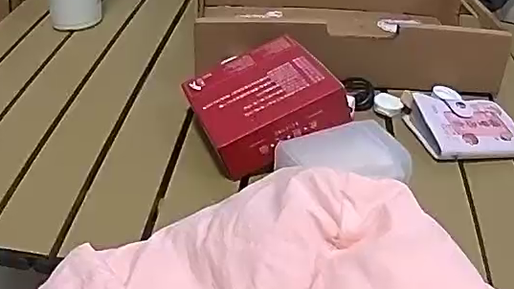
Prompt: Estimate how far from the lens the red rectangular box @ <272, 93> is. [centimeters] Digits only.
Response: 43.9

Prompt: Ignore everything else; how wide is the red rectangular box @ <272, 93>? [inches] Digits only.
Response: 4.2

